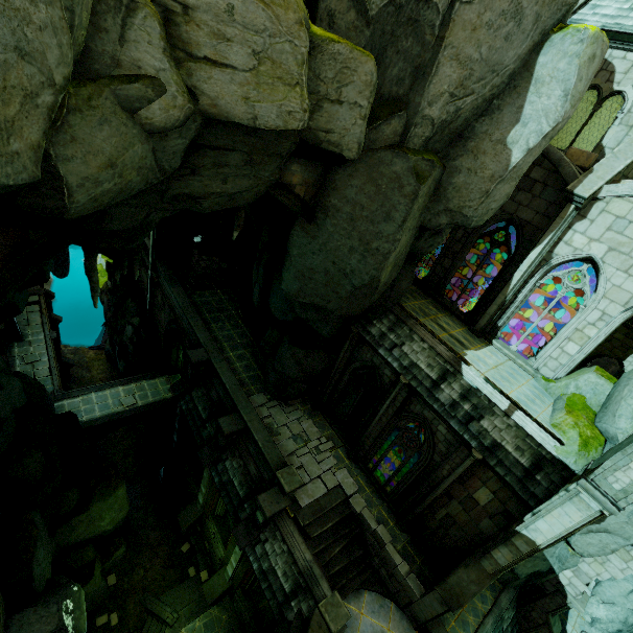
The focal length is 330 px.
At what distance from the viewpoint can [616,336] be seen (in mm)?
23796

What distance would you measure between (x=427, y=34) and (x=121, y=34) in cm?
739

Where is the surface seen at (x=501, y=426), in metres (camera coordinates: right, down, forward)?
(6.47, 3.86, 11.66)

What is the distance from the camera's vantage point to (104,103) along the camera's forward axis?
16.5 ft

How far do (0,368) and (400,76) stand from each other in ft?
47.3

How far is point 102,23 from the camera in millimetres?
4825

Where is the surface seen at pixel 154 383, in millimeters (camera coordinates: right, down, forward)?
(-11964, 4981, 24535)

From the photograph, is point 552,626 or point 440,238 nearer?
point 440,238

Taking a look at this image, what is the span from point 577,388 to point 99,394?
2642 centimetres

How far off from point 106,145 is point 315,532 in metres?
14.6

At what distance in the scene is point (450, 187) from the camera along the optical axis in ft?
35.3

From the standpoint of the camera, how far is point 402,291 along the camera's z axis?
1440 centimetres

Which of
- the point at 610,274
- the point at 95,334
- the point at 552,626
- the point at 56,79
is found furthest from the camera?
the point at 95,334

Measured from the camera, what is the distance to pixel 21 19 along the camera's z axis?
296 cm

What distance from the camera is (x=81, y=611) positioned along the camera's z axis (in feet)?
40.1

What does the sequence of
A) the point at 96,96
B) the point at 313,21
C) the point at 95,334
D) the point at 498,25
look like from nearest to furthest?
the point at 96,96 < the point at 498,25 < the point at 313,21 < the point at 95,334

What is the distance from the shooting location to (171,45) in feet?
19.6

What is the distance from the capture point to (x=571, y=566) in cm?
1324

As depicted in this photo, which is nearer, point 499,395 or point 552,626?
point 499,395

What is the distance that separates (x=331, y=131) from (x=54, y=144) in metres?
6.37

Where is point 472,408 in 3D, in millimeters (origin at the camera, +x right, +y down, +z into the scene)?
(5720, 3399, 12245)

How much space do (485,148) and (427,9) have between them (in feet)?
12.5

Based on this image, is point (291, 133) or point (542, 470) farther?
point (542, 470)
